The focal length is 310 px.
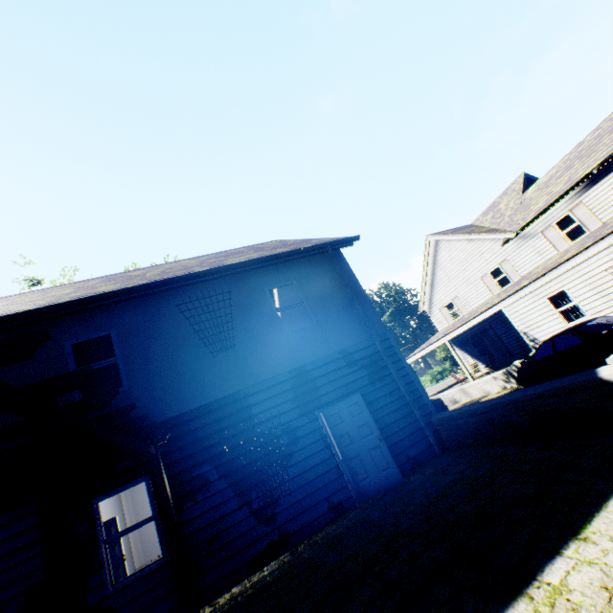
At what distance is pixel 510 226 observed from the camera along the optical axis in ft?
65.8

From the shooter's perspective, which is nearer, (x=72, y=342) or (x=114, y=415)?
(x=114, y=415)

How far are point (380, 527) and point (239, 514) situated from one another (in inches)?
117

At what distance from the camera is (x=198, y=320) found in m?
8.22

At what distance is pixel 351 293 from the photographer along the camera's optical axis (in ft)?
31.8

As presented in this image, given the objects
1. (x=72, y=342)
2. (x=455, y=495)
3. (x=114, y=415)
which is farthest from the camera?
(x=72, y=342)

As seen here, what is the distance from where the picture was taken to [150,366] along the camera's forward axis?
24.3ft

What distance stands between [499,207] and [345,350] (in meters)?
21.7

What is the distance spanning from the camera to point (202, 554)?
6.02 m

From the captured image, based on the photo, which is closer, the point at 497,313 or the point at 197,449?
the point at 197,449

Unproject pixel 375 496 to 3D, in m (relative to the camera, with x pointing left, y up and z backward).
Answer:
(-1.60, -4.39, -7.07)

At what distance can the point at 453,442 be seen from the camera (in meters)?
7.97

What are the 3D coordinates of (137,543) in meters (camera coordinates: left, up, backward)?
(7.34, -10.29, -13.30)

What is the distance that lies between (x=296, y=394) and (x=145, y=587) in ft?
15.0

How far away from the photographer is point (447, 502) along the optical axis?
197 inches

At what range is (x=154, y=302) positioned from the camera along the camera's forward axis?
8.16 meters

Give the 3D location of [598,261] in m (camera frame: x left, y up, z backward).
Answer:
(-11.69, 1.78, -12.28)

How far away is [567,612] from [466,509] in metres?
2.35

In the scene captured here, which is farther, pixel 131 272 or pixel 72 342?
pixel 131 272

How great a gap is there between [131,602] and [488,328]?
24.5 metres

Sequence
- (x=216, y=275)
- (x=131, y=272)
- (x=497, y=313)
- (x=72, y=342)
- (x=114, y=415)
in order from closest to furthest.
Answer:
(x=114, y=415) → (x=72, y=342) → (x=216, y=275) → (x=131, y=272) → (x=497, y=313)

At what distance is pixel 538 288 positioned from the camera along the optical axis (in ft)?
47.6

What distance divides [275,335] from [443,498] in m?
5.24
